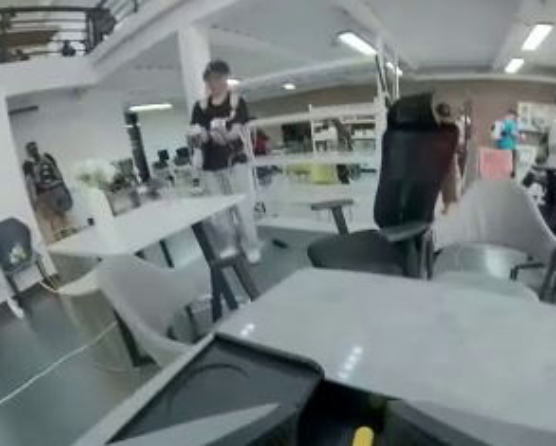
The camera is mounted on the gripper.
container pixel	(219, 380)
